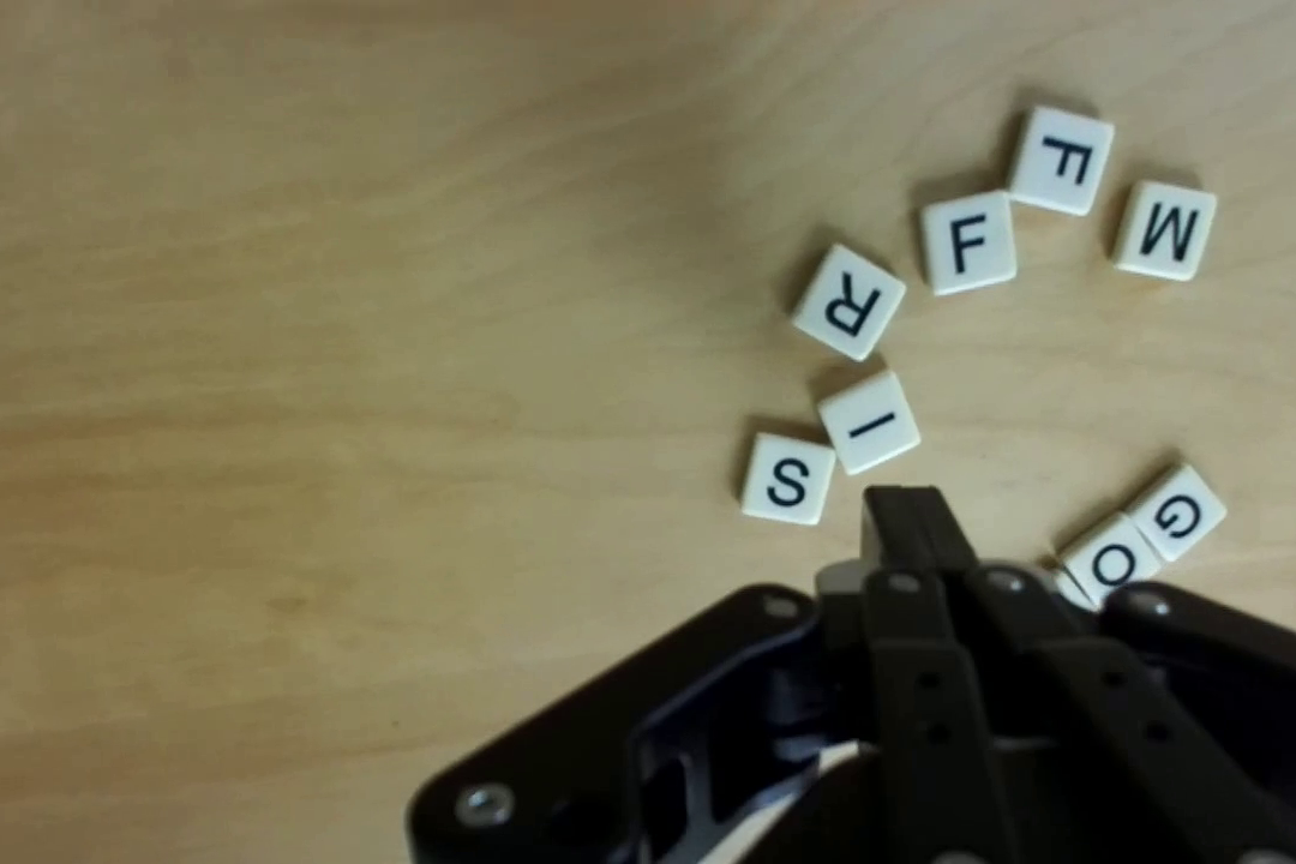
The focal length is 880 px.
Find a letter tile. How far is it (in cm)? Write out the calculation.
Position in the image: (970, 241)
Edges: (960, 197), (978, 287)
Apparent size = √((978 - 960)² + (287 - 197)²) = 92 px
Real size ≈ 1.9 cm
Distance = focal length × real size / apparent size = 880 × 1.9 / 92 = 18.2 cm
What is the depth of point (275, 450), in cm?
18.3
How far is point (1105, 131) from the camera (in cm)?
18.0
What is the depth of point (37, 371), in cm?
17.2
